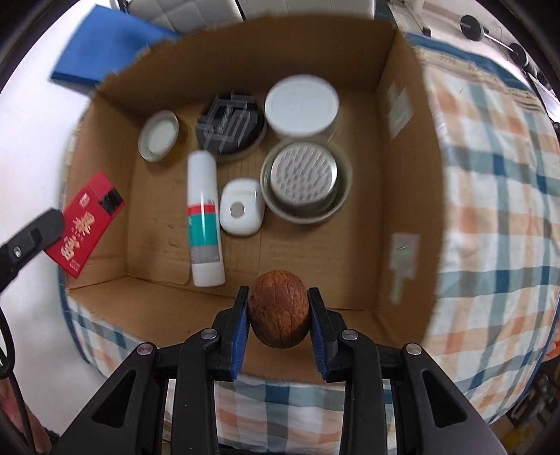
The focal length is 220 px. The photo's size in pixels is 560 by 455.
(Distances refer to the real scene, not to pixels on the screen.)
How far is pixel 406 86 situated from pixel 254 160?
0.157 metres

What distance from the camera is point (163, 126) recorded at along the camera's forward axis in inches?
7.65

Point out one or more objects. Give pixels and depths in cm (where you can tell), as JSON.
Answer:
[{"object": "small glass jar", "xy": [159, 140]}, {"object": "white-lidded jar", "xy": [301, 105], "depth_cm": 15.4}, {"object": "teal band", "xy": [205, 217]}, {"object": "small white case", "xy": [242, 210], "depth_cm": 18.8}, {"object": "black patterned lid", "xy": [229, 123], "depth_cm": 18.0}, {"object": "checked cloth", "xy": [490, 175]}]

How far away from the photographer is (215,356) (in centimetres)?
6.8

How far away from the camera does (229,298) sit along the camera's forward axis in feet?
0.684

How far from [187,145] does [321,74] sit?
163 mm

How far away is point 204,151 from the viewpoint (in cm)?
18.8

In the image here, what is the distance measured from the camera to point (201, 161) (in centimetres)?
18.7

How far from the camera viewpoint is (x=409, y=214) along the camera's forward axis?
13.8 centimetres

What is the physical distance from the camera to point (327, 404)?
192mm

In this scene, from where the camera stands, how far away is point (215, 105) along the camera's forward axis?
7.19 inches

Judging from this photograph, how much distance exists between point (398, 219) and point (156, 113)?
0.309m

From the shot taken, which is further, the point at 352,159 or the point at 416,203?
the point at 352,159

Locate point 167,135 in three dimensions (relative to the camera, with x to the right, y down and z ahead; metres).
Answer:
(-0.121, -0.112, 0.194)

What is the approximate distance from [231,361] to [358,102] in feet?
0.774

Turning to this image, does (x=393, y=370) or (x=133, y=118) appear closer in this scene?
(x=393, y=370)

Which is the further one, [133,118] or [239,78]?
[133,118]

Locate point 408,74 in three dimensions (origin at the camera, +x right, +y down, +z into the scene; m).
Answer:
(0.100, -0.125, 0.106)
